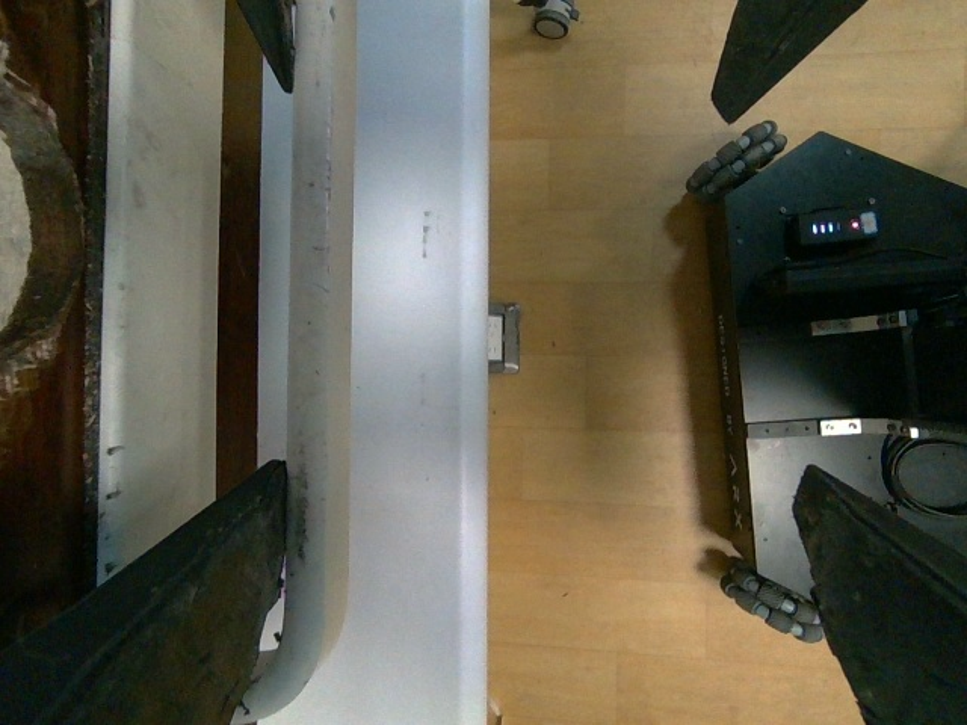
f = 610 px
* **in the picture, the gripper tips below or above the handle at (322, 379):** below
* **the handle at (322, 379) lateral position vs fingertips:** 3.4 cm to the left
